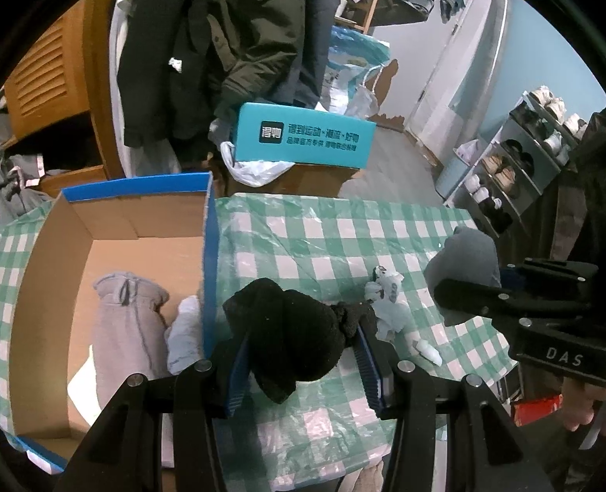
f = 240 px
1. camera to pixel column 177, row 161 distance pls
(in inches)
28.3 inches
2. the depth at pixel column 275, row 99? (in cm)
48.2 centimetres
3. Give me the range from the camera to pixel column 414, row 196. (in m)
1.189 metres
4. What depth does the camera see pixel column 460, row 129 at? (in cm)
126.8 centimetres
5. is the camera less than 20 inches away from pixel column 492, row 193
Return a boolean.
false
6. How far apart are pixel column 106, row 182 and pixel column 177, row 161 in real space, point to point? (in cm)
60.6 centimetres
